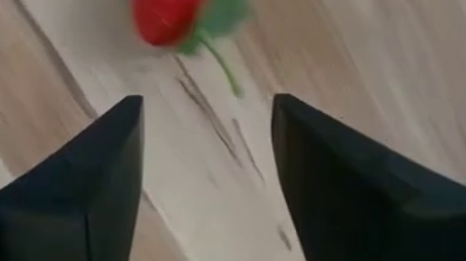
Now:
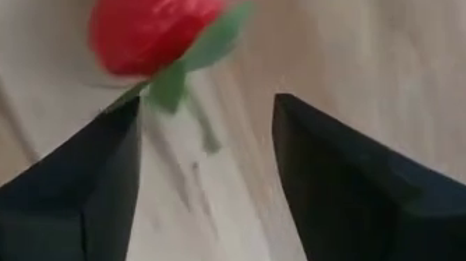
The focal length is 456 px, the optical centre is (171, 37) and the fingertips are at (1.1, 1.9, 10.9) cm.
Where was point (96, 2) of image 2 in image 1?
out of view
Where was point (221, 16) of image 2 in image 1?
out of view
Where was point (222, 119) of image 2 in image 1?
[249, 74]
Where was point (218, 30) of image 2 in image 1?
out of view
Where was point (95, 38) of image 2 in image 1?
[136, 21]
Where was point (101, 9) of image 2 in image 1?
out of view
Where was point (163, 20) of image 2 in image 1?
out of view
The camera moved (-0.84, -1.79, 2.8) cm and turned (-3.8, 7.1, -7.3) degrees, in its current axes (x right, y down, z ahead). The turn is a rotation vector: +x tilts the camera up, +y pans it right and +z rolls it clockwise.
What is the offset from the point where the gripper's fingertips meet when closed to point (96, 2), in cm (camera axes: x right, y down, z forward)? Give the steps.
Same point in image 1: out of view, so can't triangulate
Estimated depth ≈ 11.5 cm
Right of the camera = (x − centre x) × depth ÷ focal length = (96 − 171) × 11.5 ÷ 456 = -1.9 cm
Down from the camera = (y − centre y) × depth ÷ focal length = (2 − 37) × 11.5 ÷ 456 = -0.9 cm
Offset = (right, down, depth) − fingertips = (-1.9, -0.9, 11.5) − (1.1, 1.9, 10.9) = (-3.0, -2.8, 0.6) cm
Between the fingers? no
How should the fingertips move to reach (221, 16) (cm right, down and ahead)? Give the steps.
Same point in image 1: out of view, so can't triangulate
Estimated depth ≈ 11.4 cm
Right of the camera = (x − centre x) × depth ÷ focal length = (221 − 171) × 11.4 ÷ 456 = 1.2 cm
Down from the camera = (y − centre y) × depth ÷ focal length = (16 − 37) × 11.4 ÷ 456 = -0.5 cm
Offset = (right, down, depth) − fingertips = (1.2, -0.5, 11.4) − (1.1, 1.9, 10.9) = (0.1, -2.4, 0.5) cm
Between the fingers? no
